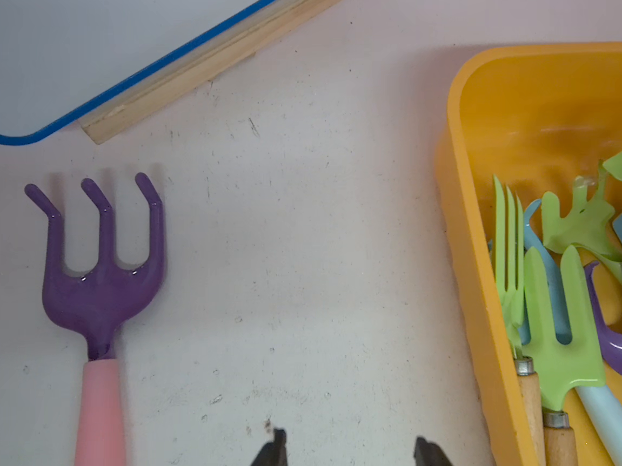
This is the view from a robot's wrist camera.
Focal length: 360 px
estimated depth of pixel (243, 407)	22.4 cm
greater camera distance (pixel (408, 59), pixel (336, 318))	pixel (408, 59)
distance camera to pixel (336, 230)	26.2 cm
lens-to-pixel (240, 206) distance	26.6 cm
